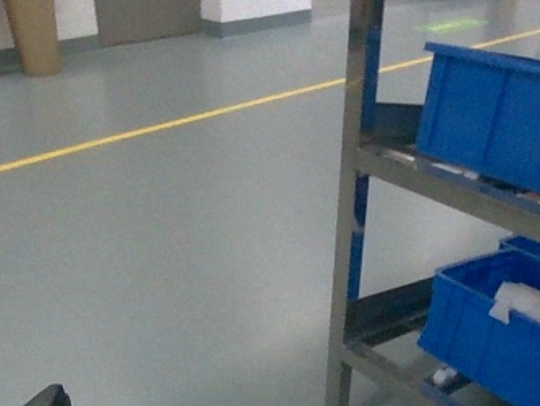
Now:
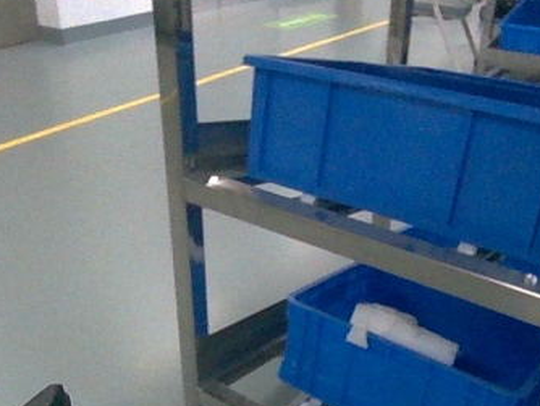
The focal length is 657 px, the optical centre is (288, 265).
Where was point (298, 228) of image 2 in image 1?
[461, 200]
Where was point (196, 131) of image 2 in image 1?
[372, 110]
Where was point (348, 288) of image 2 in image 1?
[491, 272]
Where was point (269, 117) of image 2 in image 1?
[443, 100]
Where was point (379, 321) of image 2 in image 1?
[522, 299]
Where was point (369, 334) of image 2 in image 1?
[512, 310]
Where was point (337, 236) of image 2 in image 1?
[496, 208]
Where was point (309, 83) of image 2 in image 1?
[485, 70]
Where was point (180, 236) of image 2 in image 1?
[347, 203]
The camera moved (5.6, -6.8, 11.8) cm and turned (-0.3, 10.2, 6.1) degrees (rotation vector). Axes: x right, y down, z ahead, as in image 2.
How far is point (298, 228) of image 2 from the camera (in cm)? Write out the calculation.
Match in image 1: (461, 200)
Lens distortion: small
Corrected for the turn = (461, 200) rotated by (0.3, -10.2, -6.1) degrees = (333, 187)
Disparity in y = 187 - 228 = -41 px
Pixels from centre = 187 - 265 = -78 px
Depth = (focal length * move down - pixels from centre * move ahead) / disparity = (657 * (-6.8) - (-78) * 11.8) / (-41) = (-4467.6 - (-920.4)) / (-41) = -3547.2 / (-41) = 86.5 cm
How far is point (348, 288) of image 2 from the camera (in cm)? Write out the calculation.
Match in image 1: (491, 272)
Lens distortion: small
Corrected for the turn = (491, 272) rotated by (0.3, -10.2, -6.1) degrees = (368, 254)
Disparity in y = 254 - 288 = -34 px
Pixels from centre = 254 - 265 = -11 px
Depth = (focal length * move down - pixels from centre * move ahead) / disparity = (657 * (-6.8) - (-11) * 11.8) / (-34) = (-4467.6 - (-129.8)) / (-34) = -4337.8 / (-34) = 127.6 cm
